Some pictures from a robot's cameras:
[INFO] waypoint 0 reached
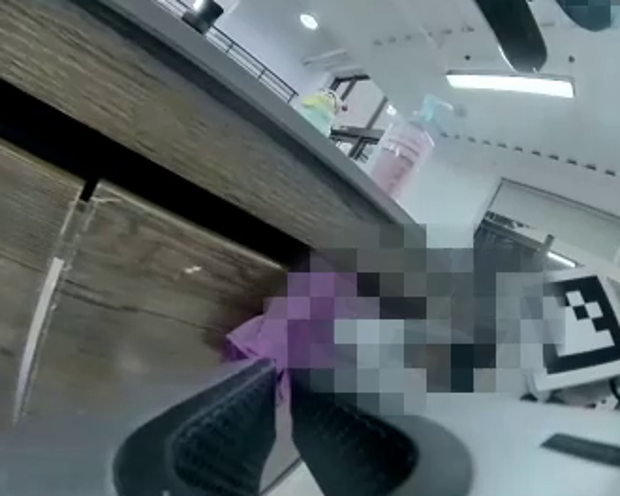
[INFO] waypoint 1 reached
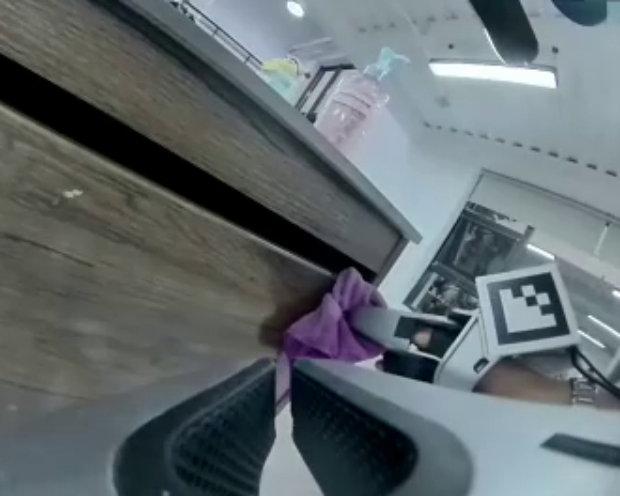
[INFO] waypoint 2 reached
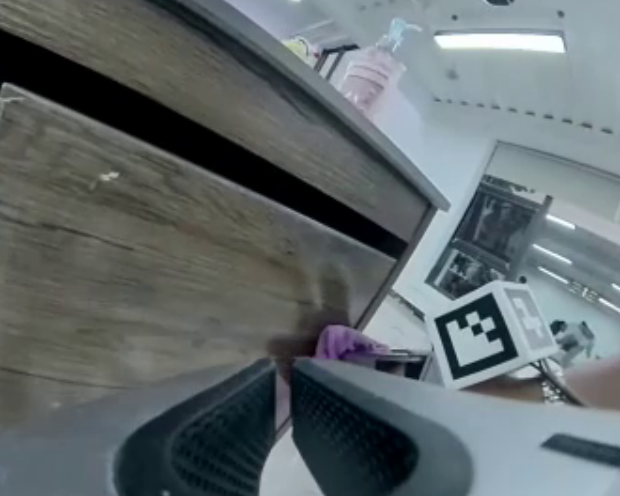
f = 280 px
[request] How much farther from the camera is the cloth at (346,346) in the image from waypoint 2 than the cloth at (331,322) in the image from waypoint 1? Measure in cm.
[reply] 4 cm
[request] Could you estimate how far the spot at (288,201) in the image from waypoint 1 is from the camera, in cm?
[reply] 21 cm
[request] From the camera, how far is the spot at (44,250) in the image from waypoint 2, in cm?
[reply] 13 cm
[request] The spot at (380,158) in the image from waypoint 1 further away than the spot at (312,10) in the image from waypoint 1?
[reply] yes
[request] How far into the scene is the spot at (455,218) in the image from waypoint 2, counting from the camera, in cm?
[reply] 354 cm
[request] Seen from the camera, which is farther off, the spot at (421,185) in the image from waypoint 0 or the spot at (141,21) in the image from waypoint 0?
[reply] the spot at (421,185) in the image from waypoint 0
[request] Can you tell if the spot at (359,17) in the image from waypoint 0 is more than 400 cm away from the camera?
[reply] no
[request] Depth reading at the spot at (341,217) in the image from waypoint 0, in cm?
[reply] 21 cm
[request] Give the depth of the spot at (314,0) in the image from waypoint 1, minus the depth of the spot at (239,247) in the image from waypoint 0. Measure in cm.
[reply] 220 cm
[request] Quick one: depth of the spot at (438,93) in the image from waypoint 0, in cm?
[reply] 311 cm
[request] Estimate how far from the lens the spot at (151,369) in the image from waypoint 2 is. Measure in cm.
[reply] 21 cm
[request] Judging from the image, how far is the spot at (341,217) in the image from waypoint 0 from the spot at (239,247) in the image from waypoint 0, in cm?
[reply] 8 cm
